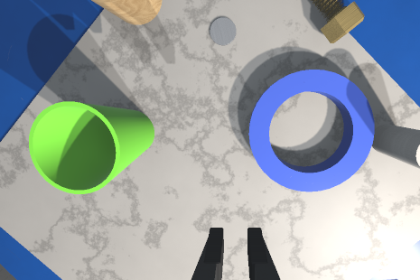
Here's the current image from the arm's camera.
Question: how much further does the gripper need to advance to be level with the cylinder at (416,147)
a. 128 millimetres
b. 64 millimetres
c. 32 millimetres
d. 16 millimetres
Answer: b

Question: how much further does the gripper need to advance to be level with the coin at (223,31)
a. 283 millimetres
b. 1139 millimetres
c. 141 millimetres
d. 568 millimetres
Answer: c

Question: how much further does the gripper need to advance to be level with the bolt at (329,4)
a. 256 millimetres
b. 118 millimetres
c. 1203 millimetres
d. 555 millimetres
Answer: b

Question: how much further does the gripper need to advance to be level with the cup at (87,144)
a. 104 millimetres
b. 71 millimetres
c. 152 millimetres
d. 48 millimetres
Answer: a

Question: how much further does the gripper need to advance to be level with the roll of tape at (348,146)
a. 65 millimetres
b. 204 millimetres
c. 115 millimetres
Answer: c

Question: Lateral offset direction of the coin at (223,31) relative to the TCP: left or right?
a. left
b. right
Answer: a

